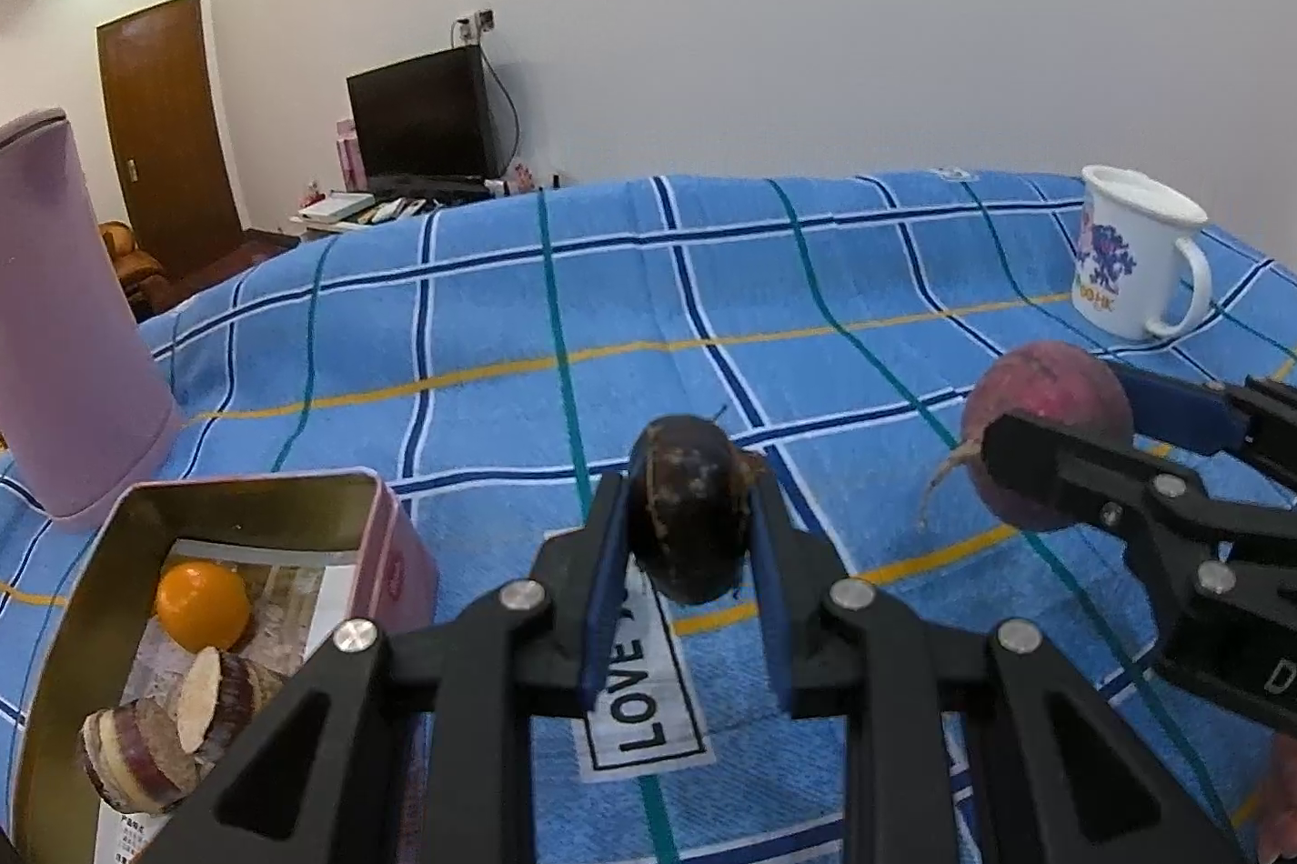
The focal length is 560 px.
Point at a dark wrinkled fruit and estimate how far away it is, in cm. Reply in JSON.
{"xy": [691, 477], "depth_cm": 10.7}
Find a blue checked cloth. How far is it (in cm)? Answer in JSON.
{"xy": [397, 349], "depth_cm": 28.1}
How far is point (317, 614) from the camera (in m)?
0.155
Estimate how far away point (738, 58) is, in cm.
123.5
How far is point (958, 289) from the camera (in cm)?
34.3
